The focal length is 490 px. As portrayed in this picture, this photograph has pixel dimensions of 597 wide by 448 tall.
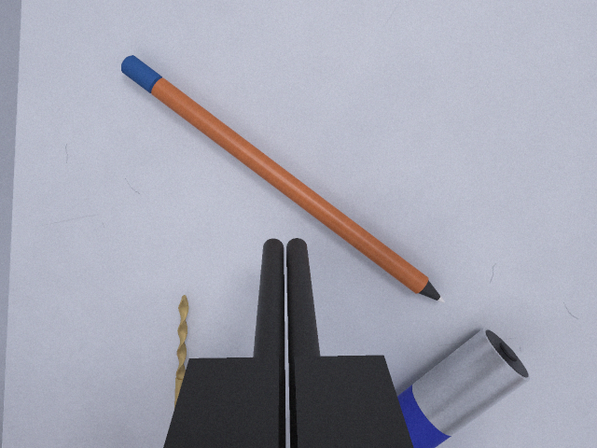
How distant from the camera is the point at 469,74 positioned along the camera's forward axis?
0.502 feet

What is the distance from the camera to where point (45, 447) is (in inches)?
9.08

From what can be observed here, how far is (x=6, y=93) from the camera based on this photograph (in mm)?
999

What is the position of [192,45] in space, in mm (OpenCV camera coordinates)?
(-36, -61, 166)

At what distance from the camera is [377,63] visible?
0.16m

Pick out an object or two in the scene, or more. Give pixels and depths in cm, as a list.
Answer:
- pen (278, 177): 16.6 cm
- battery (461, 388): 16.1 cm

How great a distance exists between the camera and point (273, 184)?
167 millimetres

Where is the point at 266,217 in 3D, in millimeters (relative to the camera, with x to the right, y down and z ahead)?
(-12, -2, 178)

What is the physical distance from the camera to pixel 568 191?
0.16 m

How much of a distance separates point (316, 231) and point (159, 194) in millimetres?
61

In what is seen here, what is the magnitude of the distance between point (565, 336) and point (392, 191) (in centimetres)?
7.9

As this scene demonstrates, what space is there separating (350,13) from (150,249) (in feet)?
0.37

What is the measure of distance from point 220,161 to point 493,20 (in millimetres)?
99

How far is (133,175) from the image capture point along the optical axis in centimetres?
18.3

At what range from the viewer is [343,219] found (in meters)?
0.17
